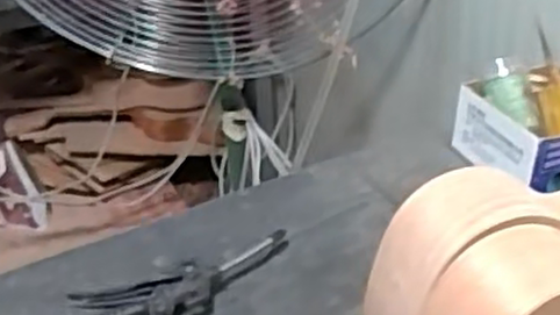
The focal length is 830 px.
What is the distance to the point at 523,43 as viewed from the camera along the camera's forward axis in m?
1.21

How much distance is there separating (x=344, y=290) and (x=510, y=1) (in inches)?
22.39

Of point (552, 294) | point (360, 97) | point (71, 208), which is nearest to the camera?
point (552, 294)

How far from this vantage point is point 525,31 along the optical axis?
3.930 feet

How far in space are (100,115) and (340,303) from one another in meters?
1.39

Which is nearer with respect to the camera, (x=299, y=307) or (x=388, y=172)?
(x=299, y=307)

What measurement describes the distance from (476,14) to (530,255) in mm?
742

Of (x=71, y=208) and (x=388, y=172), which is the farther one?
(x=71, y=208)

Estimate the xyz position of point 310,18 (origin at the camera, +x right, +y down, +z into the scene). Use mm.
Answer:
(46, -208, 1235)

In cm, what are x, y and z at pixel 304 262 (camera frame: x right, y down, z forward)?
(2.7, 11.1, 87.8)

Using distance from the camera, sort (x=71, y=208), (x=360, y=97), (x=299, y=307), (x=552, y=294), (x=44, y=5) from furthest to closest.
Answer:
(x=71, y=208) > (x=360, y=97) > (x=44, y=5) > (x=299, y=307) > (x=552, y=294)

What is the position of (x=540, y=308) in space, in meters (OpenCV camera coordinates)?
(0.170, 0.098, 0.532)

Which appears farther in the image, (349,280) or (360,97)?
(360,97)

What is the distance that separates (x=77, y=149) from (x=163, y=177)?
10.44 inches

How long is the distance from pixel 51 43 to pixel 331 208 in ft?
4.25

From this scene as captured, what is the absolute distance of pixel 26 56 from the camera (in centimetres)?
207.0

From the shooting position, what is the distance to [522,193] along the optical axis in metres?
0.63

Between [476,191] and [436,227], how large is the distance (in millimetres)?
42

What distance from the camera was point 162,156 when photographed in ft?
6.53

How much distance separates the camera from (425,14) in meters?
1.29

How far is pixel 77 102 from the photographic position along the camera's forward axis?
2069 mm

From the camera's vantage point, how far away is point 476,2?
1222 mm

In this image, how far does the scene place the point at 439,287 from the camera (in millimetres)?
579
